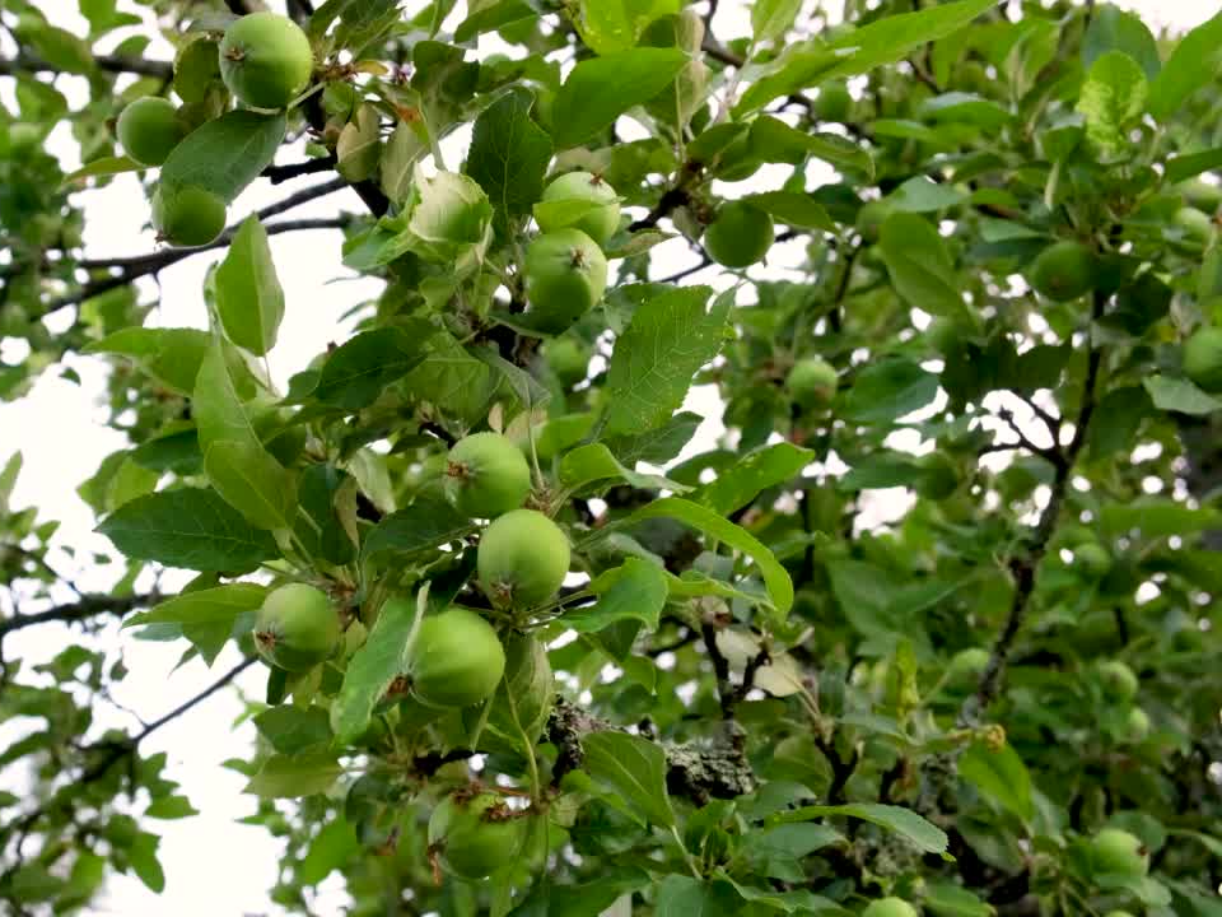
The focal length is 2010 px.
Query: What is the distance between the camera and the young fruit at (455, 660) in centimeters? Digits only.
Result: 64.9
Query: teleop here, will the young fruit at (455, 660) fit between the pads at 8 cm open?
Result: Yes
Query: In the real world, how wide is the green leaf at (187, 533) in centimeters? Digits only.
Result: 2.8
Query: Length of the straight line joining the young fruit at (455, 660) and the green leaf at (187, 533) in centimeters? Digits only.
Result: 12.4
